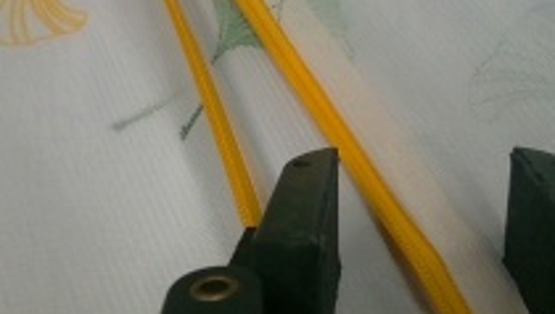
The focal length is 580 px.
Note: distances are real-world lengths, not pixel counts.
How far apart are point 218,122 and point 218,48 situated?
20 mm

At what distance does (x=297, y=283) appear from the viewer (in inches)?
2.82

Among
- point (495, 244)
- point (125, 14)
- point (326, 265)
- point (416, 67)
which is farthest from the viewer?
point (125, 14)

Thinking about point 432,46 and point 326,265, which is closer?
point 326,265

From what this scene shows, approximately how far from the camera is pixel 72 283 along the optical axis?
4.65 inches

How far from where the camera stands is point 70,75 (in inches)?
5.61

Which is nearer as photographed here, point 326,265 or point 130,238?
point 326,265

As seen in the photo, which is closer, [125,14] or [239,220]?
[239,220]

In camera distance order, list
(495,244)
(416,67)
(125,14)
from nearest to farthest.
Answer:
(495,244) < (416,67) < (125,14)

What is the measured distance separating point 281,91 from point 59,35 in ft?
0.191

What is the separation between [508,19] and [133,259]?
9.7 centimetres

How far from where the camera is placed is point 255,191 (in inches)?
4.71

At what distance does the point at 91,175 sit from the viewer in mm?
129

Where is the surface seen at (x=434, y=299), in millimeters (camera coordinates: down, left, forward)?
(26, -29, 102)

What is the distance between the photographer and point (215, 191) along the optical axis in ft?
0.399

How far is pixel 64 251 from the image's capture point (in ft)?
0.399

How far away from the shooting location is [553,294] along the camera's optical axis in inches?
2.76

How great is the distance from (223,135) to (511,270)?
0.215 ft

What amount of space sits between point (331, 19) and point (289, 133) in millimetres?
32

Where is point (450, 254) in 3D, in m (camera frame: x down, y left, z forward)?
(0.019, -0.033, 0.105)

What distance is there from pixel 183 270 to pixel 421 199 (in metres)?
0.048

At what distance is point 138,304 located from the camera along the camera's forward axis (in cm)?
11.3

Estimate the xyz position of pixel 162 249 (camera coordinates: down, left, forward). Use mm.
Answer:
(18, 22, 118)
